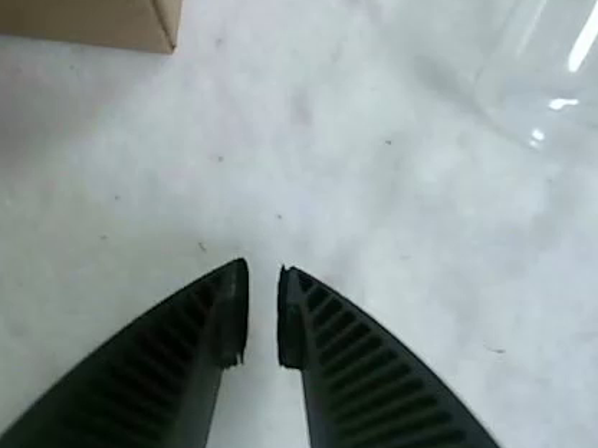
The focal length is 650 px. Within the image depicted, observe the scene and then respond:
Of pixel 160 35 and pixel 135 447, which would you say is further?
pixel 160 35

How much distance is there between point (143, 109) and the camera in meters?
0.148

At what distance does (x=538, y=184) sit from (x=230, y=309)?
7.8cm

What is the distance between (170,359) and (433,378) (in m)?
0.041

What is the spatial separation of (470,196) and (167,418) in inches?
3.48

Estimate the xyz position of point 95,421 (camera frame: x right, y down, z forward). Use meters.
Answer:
(-0.028, 0.027, 0.089)

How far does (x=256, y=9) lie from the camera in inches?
5.95

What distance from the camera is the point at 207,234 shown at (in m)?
0.146

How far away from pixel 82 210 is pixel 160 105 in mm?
30

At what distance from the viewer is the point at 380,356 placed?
0.353 ft

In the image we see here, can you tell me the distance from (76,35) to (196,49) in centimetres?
2.7

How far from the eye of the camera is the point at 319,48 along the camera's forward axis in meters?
0.151

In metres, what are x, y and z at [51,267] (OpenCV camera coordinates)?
(-0.055, 0.010, 0.144)

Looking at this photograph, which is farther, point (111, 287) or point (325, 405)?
point (111, 287)

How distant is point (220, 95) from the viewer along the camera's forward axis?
0.149m

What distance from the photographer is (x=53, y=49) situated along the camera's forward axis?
0.148m

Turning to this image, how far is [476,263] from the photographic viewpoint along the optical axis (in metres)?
0.149

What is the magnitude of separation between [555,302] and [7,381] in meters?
0.122

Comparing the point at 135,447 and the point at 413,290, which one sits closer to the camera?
the point at 135,447

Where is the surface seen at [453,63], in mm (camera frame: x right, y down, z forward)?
(36, -37, 153)

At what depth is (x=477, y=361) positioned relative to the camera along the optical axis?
0.147 metres
